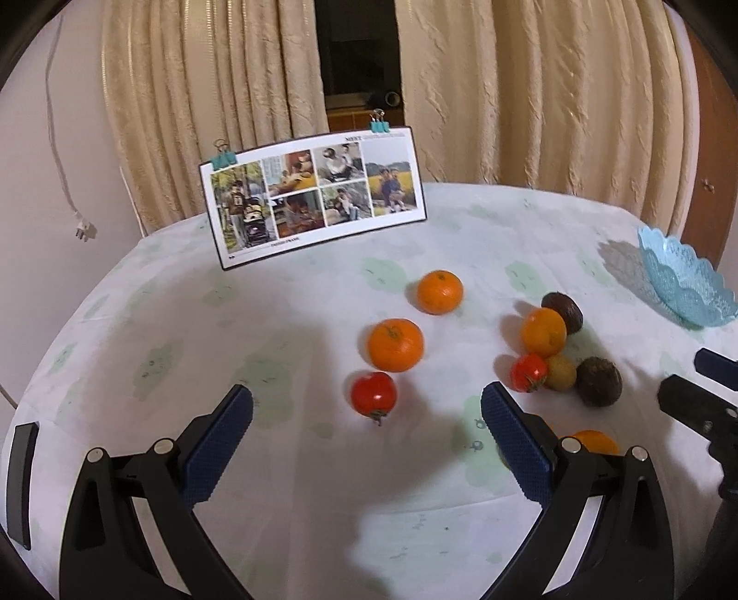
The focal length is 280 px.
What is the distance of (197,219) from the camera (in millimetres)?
493

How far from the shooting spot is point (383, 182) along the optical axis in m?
0.365

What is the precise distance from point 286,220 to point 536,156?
2.074ft

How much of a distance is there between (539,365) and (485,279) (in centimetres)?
13.6

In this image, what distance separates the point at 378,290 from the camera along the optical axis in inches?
10.86

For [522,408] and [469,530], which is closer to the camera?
[469,530]

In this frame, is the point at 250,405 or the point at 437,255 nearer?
the point at 250,405

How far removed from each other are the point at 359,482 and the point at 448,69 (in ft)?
2.547

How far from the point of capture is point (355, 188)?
35.6 cm

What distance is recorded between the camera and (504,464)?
13.3 centimetres

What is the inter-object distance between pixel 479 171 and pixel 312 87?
0.445m

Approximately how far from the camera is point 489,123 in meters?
0.509

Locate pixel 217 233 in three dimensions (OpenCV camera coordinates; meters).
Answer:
(-0.190, -0.090, 0.318)

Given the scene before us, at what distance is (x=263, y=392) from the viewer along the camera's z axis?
0.189 m

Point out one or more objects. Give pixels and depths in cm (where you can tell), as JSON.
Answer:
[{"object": "plug", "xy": [83, 228]}, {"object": "yellowish fruit", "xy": [562, 372], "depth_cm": 15.7}, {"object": "red tomato", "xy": [374, 395], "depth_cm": 15.9}, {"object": "photo board", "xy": [314, 199], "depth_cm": 34.4}]

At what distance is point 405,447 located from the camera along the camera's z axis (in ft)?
0.497

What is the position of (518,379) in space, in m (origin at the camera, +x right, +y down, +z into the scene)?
(0.100, 0.049, 0.163)

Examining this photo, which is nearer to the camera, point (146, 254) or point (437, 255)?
point (437, 255)
